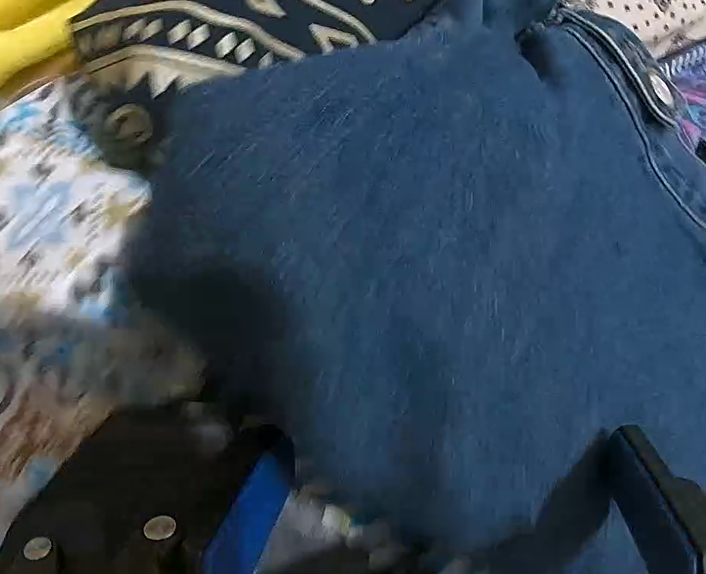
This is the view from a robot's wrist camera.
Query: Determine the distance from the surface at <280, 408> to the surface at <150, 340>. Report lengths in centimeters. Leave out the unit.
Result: 4.7
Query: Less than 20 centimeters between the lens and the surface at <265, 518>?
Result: yes
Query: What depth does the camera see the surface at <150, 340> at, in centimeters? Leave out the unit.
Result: 11.5
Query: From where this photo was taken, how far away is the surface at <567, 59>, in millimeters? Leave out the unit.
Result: 133
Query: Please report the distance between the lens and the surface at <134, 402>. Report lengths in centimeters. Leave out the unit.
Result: 10.9
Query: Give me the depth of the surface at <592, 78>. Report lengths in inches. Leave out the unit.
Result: 5.5
